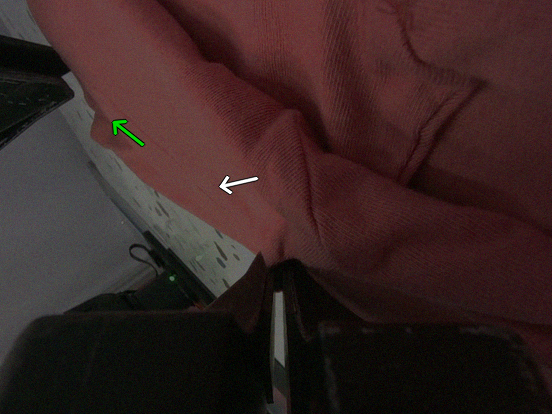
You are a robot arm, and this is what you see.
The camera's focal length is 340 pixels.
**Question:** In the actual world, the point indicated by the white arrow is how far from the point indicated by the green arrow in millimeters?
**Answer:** From the point indicated by the white arrow to the point indicated by the green arrow it is 100 mm.

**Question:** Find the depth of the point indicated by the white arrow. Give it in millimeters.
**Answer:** In camera coordinates, the point indicated by the white arrow has a depth of 148 mm.

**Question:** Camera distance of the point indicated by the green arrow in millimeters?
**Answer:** The distance from the camera to the point indicated by the green arrow is 205 mm.

